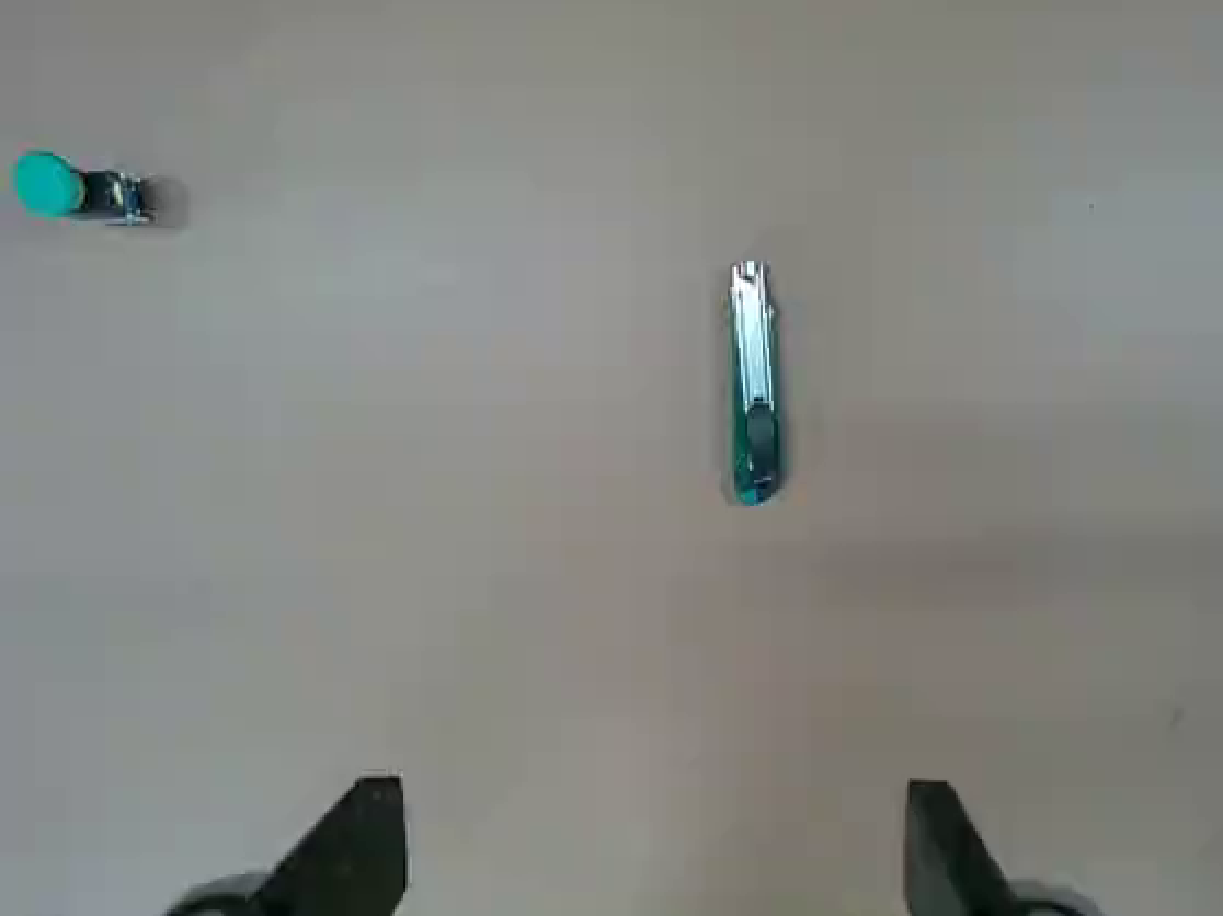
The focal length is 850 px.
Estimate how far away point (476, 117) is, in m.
0.583
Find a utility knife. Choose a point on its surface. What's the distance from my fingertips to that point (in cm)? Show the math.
Where the fingertips would meet: pixel (660, 794), depth ≈ 15.6 cm
Utility knife: pixel (750, 380), depth ≈ 60.4 cm
Forward = object depth − fingertip depth = 60.4 − 15.6 = 44.8 cm
Right of the fingertips ≈ 4.0 cm
Down from the fingertips ≈ -14.9 cm
Total distance = √(forward² + right² + down²) = √(44.8² + 4.0² + (-14.9)²) = 47.4 cm
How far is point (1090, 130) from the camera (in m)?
0.577
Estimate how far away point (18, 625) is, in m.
0.666
